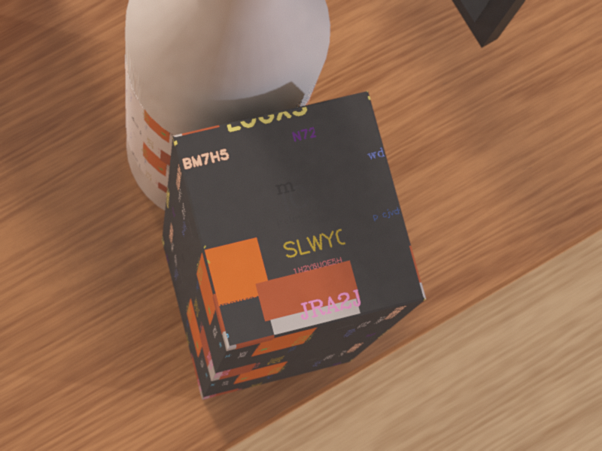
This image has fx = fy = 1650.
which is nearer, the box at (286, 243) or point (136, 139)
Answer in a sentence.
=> Of the two, the box at (286, 243) and point (136, 139), the one nearest the camera is the box at (286, 243).
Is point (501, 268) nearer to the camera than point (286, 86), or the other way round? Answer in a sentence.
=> Of point (501, 268) and point (286, 86), the one nearer the lens is point (286, 86).
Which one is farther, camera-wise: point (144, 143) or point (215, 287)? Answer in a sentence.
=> Depth comparison of point (144, 143) and point (215, 287): the farther is point (144, 143).
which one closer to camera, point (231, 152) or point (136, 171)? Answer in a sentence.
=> Comparing how far point (231, 152) and point (136, 171) are from the camera, the nearer is point (231, 152).
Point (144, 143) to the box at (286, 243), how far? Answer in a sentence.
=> Going straight from point (144, 143) to the box at (286, 243) covers 135 mm.
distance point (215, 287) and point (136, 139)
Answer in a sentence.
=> Taking depth into account, point (215, 287) and point (136, 139) are 152 mm apart.
